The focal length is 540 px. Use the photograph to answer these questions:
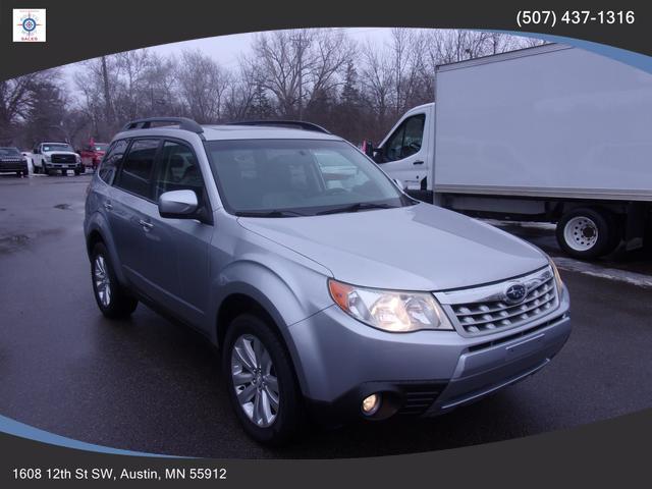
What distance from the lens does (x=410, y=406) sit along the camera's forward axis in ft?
8.98

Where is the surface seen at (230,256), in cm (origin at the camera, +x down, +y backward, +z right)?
(7, -334, -59)

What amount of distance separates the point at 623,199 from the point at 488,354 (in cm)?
603

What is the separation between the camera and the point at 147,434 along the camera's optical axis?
3377mm

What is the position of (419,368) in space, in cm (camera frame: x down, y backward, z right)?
(60, -263, 45)

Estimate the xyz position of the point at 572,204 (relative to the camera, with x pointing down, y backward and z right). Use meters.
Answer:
(-0.65, -8.71, 3.97)

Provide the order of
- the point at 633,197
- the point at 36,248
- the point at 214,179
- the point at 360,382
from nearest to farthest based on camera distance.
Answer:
the point at 360,382, the point at 214,179, the point at 633,197, the point at 36,248

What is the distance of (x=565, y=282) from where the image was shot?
7.02 meters

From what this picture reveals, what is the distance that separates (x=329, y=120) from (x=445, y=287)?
125ft

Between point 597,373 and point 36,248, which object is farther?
point 36,248

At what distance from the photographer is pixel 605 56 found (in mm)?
7258

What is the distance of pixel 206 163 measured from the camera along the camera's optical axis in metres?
3.84

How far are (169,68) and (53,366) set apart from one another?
51621mm

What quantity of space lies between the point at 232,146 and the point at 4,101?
2052 inches

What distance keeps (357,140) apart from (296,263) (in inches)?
1329

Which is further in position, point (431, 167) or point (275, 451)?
point (431, 167)

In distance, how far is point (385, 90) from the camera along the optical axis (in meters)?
41.3

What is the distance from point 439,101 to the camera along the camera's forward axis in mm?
9555

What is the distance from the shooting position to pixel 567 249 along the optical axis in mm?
8641

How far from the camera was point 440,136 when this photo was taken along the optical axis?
962cm

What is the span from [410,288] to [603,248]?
662 centimetres

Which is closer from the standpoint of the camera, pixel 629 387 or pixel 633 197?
pixel 629 387

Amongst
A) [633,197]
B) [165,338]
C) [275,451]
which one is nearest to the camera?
[275,451]
